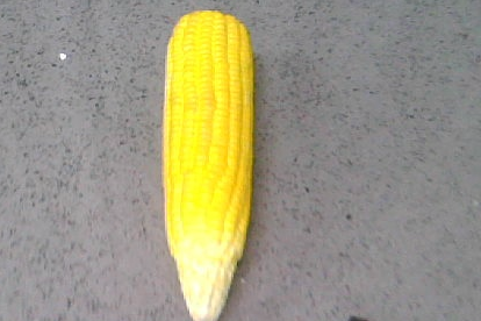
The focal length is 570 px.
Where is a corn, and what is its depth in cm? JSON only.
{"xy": [207, 122], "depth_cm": 28.8}
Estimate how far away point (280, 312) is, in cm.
28.9
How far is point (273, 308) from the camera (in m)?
0.29
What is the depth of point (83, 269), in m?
0.30
